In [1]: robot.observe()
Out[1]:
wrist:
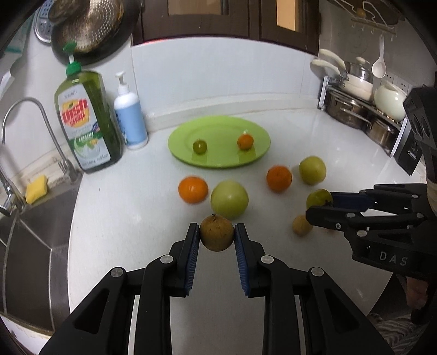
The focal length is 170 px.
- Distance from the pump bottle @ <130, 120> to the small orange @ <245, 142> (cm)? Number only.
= 24.7
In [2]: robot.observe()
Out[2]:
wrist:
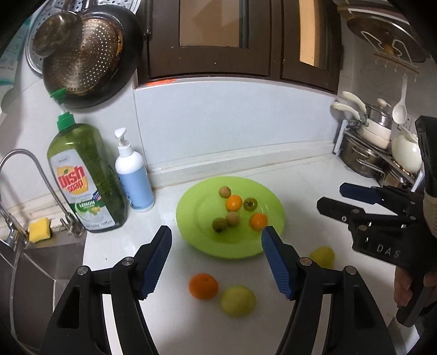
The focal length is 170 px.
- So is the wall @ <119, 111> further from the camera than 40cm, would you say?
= No
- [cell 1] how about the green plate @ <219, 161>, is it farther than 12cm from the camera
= Yes
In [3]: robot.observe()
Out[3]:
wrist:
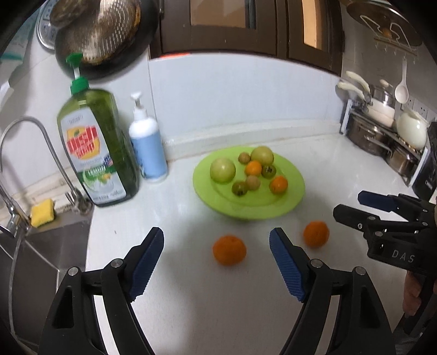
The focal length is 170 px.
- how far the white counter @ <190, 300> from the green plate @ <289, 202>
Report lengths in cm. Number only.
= 21.7
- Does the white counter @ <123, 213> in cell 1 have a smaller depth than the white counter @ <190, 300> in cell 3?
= No
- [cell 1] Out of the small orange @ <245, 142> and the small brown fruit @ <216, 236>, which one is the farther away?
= small orange
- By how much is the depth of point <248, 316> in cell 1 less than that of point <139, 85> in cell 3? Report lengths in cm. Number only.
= 14.6
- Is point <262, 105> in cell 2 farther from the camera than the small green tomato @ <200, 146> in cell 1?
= Yes
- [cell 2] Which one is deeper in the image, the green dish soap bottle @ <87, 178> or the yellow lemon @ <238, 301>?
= green dish soap bottle
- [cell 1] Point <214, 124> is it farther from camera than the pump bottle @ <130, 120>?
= Yes
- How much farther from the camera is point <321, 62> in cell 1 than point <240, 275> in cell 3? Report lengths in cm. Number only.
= 22.5
